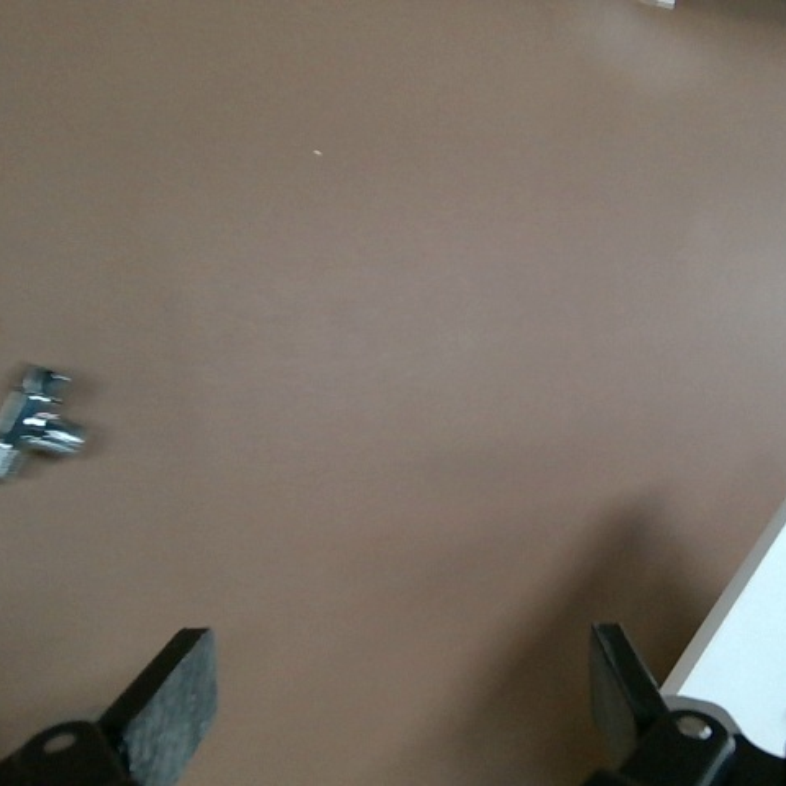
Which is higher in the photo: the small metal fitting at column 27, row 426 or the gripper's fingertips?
The small metal fitting at column 27, row 426
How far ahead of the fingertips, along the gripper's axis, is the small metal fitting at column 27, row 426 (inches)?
Approx. 6.2 in
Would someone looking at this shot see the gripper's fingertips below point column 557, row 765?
No
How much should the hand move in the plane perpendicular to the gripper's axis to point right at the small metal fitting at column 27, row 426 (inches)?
Left: 7.9 in, then up: 1.4 in
